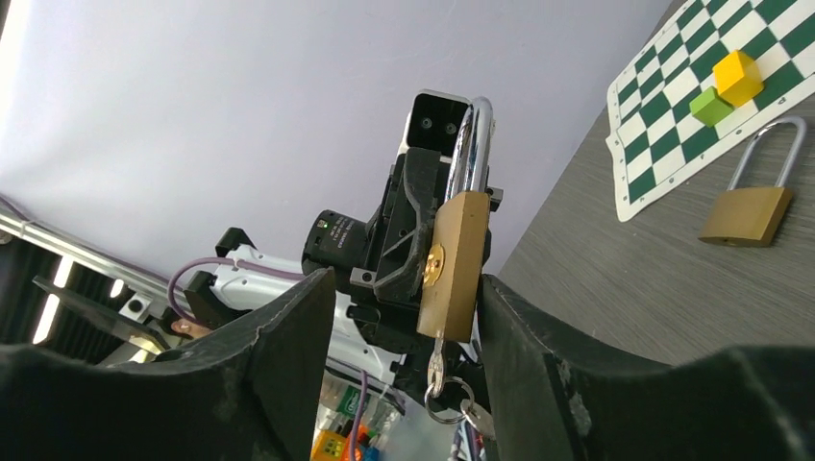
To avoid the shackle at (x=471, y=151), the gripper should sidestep left.
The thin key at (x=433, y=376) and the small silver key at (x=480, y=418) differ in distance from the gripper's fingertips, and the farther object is the small silver key.
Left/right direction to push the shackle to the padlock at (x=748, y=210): right.
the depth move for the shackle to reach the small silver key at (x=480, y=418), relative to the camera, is farther
